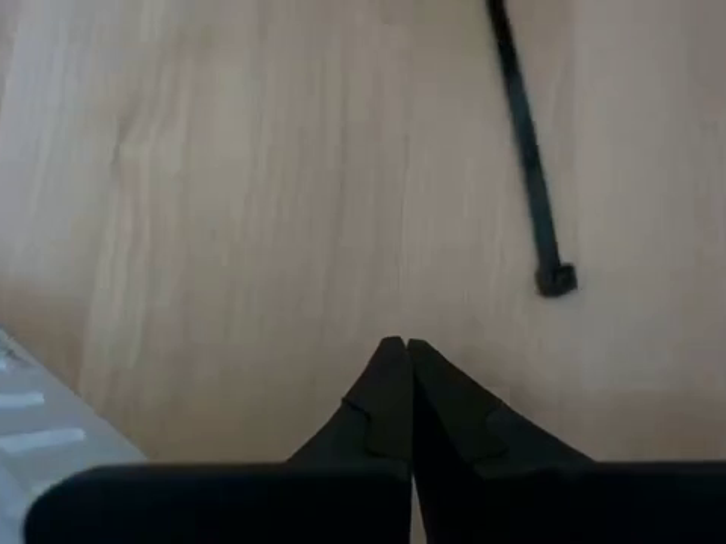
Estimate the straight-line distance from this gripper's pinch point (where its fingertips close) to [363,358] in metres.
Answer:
0.01

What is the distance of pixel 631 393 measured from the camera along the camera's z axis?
108 millimetres

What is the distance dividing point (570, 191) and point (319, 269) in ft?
0.21

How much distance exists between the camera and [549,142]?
122 mm

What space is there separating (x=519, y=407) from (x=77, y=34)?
0.17 metres

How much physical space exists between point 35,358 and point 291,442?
73 mm

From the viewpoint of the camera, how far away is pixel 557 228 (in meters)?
0.12

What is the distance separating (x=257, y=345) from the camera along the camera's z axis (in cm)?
12.1

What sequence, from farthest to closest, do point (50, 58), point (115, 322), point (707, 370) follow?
point (50, 58) → point (115, 322) → point (707, 370)

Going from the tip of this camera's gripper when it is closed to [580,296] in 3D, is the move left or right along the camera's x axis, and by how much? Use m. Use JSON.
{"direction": "right", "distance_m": 0.040}

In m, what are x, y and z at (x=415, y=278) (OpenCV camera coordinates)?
(0.013, 0.002, 0.120)

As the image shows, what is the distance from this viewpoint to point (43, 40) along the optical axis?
0.15 meters

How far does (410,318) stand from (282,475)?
0.09 meters

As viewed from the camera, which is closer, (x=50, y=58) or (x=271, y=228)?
(x=271, y=228)

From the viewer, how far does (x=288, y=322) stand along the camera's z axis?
12.1cm

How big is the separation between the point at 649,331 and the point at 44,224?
6.35 inches

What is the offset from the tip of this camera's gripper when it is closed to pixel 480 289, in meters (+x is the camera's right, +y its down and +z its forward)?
(0.017, -0.016, 0.009)

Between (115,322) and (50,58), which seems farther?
(50,58)

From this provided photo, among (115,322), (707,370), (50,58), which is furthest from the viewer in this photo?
(50,58)

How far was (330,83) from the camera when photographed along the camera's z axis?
0.444 ft

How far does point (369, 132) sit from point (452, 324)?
5.5 cm

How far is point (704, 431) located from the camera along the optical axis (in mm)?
105

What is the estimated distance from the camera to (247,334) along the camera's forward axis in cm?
12.2

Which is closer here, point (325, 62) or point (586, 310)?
point (586, 310)

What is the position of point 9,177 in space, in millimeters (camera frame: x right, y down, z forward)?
(-105, -28, 146)

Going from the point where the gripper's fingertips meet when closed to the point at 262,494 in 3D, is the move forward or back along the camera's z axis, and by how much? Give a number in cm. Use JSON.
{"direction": "back", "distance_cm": 7.4}

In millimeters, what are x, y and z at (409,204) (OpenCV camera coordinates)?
(12, -17, 124)
